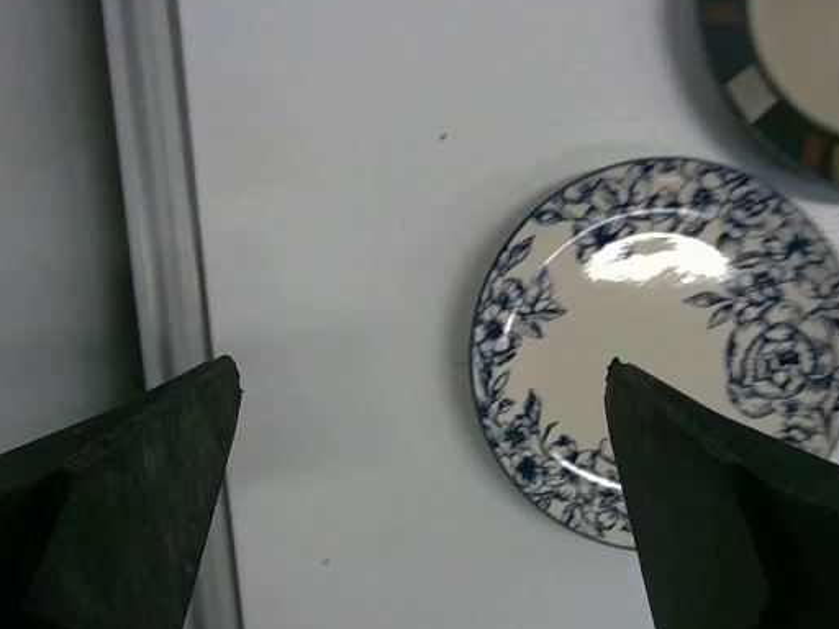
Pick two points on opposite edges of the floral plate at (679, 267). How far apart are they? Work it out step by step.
Real size ≈ 21.6 cm
Edge pixels: (480, 421), (832, 254)
Apparent size = √((832 - 480)² + (421 - 254)²) = 390 px
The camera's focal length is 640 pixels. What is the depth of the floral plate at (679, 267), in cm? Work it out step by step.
Distance = focal length × real size / apparent size = 640 × 21.6 / 390 = 35.4 cm
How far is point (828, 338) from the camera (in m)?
0.360
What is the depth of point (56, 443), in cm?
9.5
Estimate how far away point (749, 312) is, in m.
0.367
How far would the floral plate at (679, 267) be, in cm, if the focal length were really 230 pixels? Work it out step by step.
Distance = focal length × real size / apparent size = 230 × 21.6 / 390 = 12.7 cm
